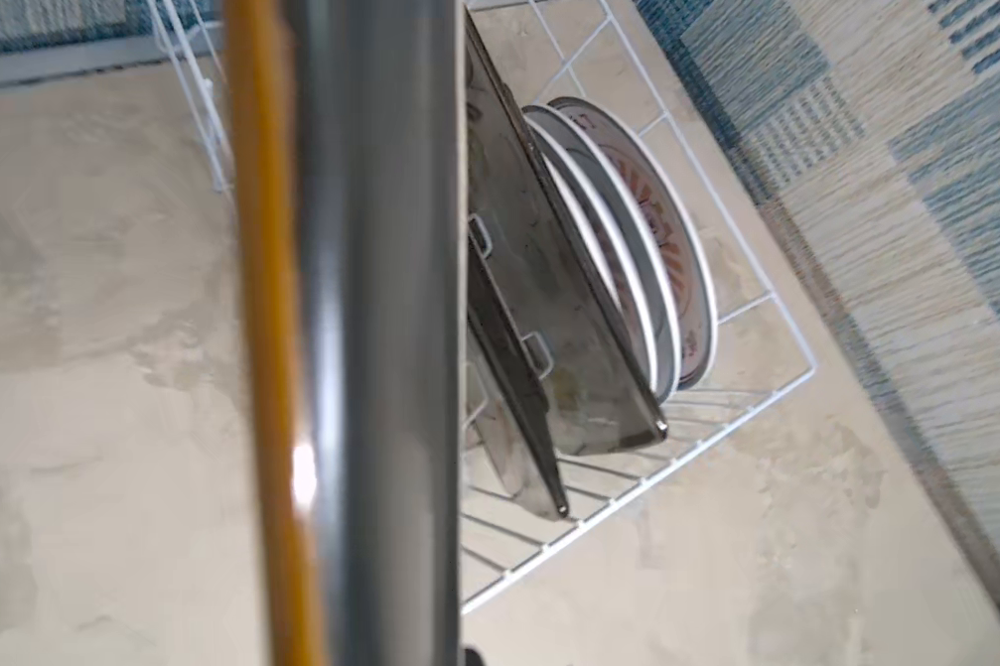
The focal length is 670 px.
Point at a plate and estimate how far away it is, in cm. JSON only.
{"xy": [685, 267], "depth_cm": 35.5}
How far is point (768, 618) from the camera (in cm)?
51.6
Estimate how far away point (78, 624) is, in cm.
34.8
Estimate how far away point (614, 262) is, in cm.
32.1
